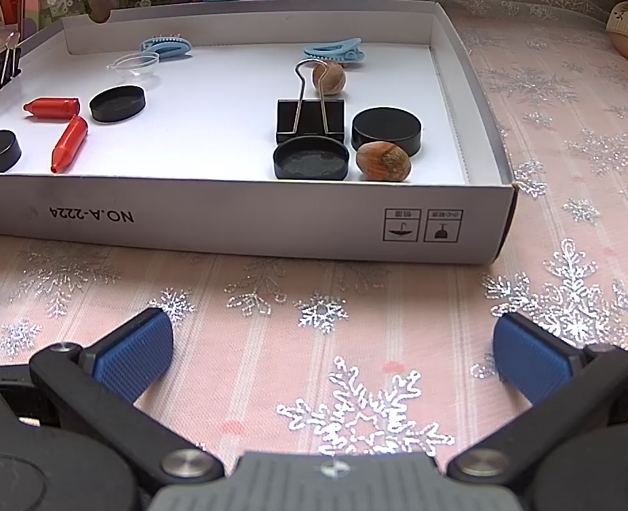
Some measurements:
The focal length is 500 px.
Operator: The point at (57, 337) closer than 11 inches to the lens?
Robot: yes
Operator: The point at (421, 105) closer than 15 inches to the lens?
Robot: yes
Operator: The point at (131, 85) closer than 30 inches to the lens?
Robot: yes
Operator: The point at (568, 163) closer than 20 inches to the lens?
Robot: yes
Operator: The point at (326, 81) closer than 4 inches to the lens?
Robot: no
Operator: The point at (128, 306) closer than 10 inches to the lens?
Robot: yes
